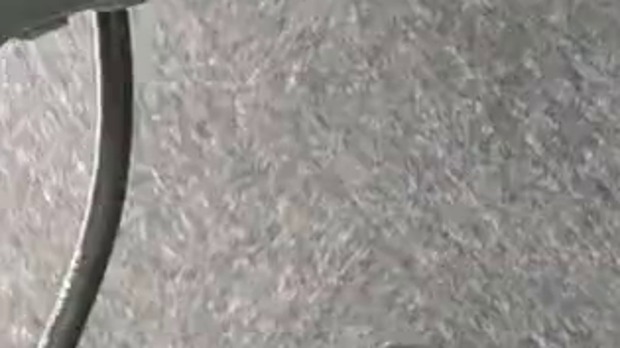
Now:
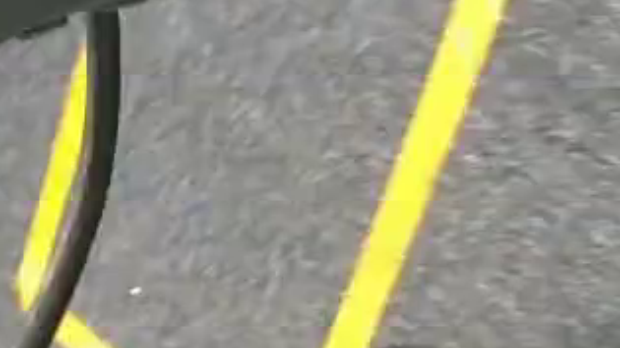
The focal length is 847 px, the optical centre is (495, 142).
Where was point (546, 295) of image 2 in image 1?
[512, 343]
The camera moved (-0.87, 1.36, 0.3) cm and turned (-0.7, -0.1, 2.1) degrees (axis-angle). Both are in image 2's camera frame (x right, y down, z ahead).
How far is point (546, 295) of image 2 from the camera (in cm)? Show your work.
Same point in image 1: (512, 343)
Lens distortion: small
Corrected for the turn = (512, 343) rotated by (0.7, 0.1, -2.1) degrees = (521, 331)
Parallax in y = 331 − 295 = 36 px
Pixels from centre = 331 − 142 = 189 px
Depth = (focal length × move down − pixels from centre × move ahead) / parallax = (847 × 1.36 − 189 × 0.3) / 36 = (1151.92 − 56.7) / 36 = 1095.22 / 36 = 30.4 cm
